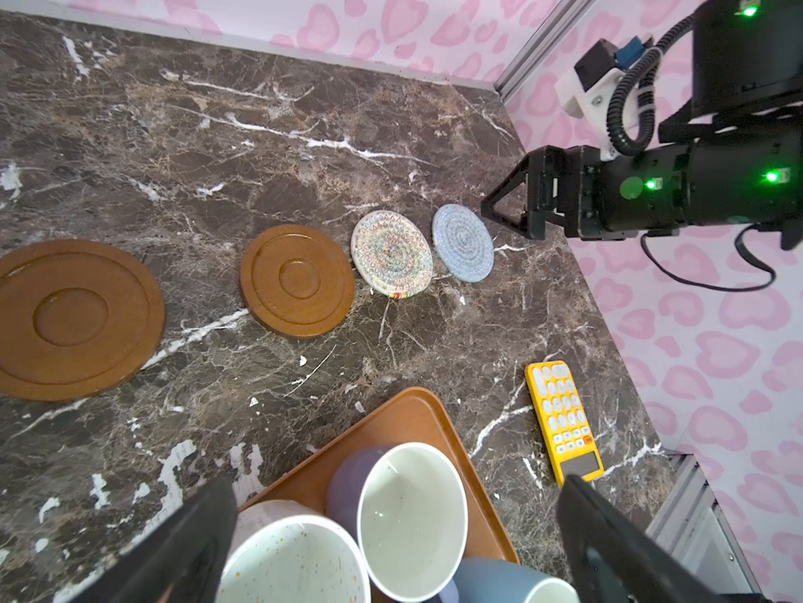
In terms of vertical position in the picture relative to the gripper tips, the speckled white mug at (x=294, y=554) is further down.
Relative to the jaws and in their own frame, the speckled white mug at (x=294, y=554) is 2.9 inches to the left, 7.3 inches down and 3.4 inches forward.
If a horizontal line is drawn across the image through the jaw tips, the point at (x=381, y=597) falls below it.
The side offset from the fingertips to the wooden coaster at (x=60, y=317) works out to 9.1 inches to the left.
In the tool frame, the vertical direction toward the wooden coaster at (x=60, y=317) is down.
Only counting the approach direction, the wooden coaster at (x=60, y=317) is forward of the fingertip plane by 5.8 inches.
